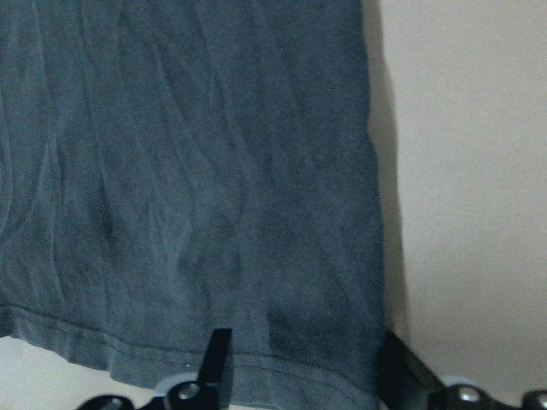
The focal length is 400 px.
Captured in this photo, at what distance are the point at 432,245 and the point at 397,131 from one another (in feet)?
0.13

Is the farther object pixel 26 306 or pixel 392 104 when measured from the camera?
pixel 26 306

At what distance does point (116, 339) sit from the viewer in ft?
0.63

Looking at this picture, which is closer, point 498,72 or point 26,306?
point 498,72

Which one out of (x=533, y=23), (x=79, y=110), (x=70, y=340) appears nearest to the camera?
(x=533, y=23)

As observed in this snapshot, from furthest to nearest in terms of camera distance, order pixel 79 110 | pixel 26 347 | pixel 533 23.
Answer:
pixel 26 347
pixel 79 110
pixel 533 23

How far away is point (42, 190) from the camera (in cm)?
19.9

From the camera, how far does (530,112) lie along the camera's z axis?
114 mm

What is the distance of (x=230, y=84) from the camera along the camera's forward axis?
148 mm

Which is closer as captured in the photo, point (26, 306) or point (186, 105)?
point (186, 105)

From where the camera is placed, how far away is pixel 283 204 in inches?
5.71

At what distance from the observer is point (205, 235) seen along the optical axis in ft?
0.52

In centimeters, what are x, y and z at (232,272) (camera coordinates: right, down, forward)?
(-1.7, 2.7, 15.8)

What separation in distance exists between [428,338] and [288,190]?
2.78 inches

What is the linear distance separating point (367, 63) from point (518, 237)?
2.83 inches

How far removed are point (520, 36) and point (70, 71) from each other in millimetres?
178

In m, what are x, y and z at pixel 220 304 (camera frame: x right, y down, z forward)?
(-0.022, 0.042, 0.163)

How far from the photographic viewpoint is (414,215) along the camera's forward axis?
0.13 meters

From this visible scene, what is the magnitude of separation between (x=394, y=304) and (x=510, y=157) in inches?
2.39

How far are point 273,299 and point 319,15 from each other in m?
0.10

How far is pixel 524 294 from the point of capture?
0.12 m

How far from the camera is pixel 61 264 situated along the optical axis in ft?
0.66

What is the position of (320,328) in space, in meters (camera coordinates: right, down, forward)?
(0.017, 0.046, 0.146)
